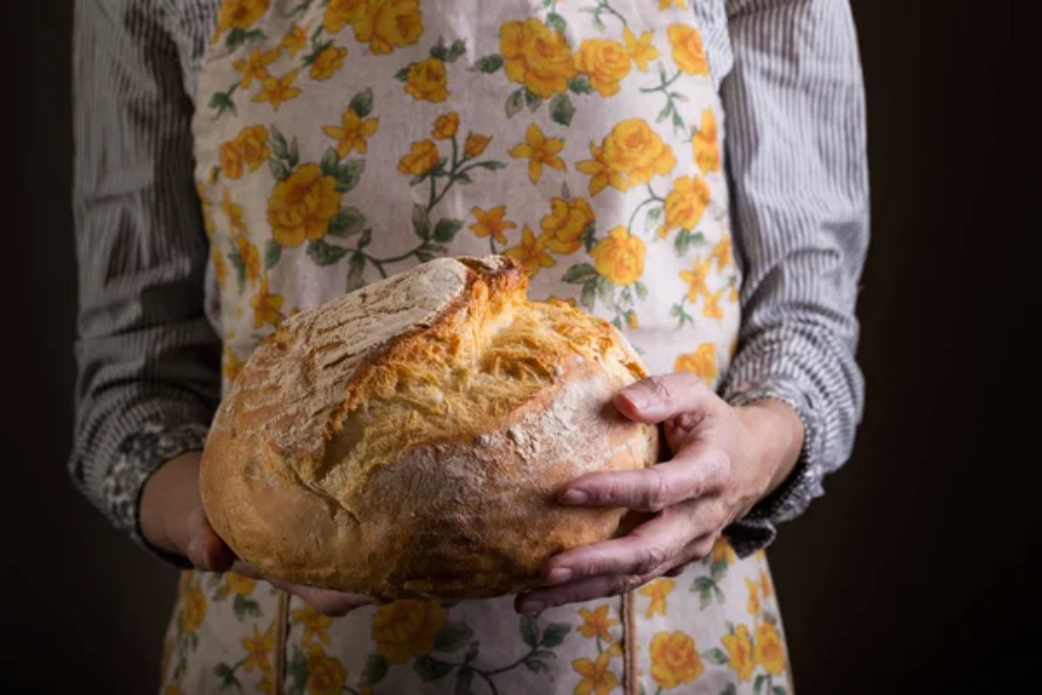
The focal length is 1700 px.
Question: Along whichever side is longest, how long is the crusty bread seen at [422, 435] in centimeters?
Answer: Approx. 21.0 centimeters

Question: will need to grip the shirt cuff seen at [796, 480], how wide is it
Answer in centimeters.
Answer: Approx. 10.3 centimeters

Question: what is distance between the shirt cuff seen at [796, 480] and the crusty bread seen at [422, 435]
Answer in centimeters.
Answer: Approx. 33.7 centimeters

